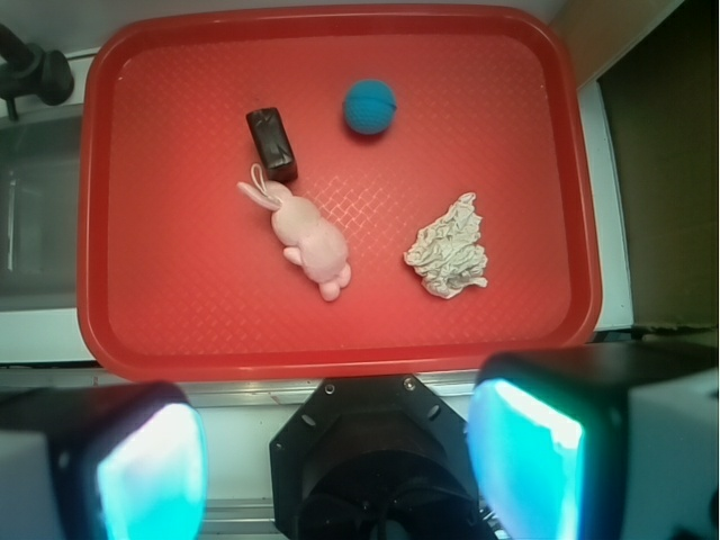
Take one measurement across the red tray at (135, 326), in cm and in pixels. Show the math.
Actual size ≈ 40.6 cm
Opposite edges: (80, 201), (587, 181)
Apparent size = √((587 - 80)² + (201 - 181)²) = 507 px
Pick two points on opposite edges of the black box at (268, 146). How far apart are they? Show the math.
Actual size ≈ 2.4 cm
Opposite edges: (257, 151), (288, 140)
Apparent size = √((288 - 257)² + (151 - 140)²) = 33 px
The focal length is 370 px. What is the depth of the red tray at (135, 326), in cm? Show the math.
Depth = focal length · actual size / apparent size = 370 · 40.6 / 507 = 29.6 cm
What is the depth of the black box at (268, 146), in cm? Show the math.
Depth = focal length · actual size / apparent size = 370 · 2.4 / 33 = 26.9 cm
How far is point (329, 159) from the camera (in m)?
0.30
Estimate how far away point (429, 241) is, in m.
0.29
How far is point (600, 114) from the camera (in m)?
0.31
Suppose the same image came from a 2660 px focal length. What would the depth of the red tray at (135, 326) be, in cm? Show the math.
Depth = focal length · actual size / apparent size = 2660 · 40.6 / 507 = 213.0 cm
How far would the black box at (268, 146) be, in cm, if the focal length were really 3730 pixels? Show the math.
Depth = focal length · actual size / apparent size = 3730 · 2.4 / 33 = 271.3 cm
